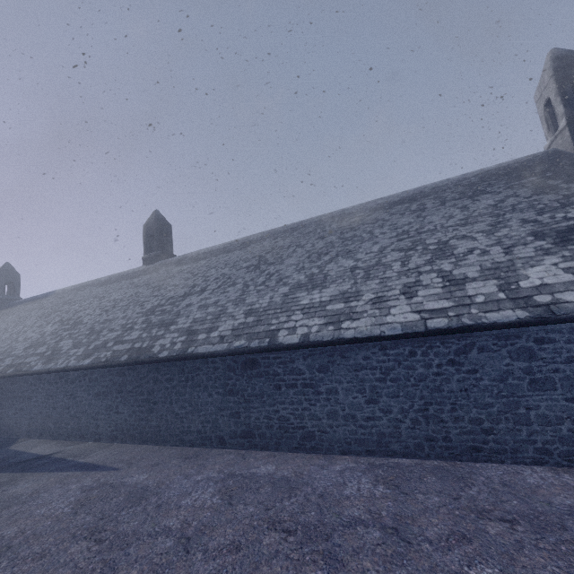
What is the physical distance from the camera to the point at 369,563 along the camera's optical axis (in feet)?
12.6

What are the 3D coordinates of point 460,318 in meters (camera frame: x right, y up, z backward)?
(3.92, -0.72, -6.48)

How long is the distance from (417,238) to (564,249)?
12.2 feet

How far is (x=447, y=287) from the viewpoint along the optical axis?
7441mm

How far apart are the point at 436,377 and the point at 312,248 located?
7178 millimetres

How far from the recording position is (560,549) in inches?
146

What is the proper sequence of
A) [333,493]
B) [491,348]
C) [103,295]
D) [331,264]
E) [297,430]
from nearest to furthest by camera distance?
[333,493] < [491,348] < [297,430] < [331,264] < [103,295]

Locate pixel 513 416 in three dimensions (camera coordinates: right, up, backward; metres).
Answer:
(4.69, -2.68, -5.94)

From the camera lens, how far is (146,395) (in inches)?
398

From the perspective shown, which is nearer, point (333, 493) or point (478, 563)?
point (478, 563)

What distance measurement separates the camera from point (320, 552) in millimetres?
4117

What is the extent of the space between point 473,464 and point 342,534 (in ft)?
11.4

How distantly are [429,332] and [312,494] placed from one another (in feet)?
13.8

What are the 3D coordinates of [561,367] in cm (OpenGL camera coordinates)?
(547, -160, -571)

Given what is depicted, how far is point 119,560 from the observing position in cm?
444

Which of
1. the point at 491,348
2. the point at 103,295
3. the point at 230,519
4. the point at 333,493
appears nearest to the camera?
the point at 230,519

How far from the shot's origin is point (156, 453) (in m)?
8.94

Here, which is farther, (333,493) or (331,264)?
(331,264)

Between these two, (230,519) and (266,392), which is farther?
(266,392)

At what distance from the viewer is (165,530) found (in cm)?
505

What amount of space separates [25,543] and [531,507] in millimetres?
8677

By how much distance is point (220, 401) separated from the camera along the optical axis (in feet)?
29.1

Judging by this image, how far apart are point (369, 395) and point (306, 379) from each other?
1673mm
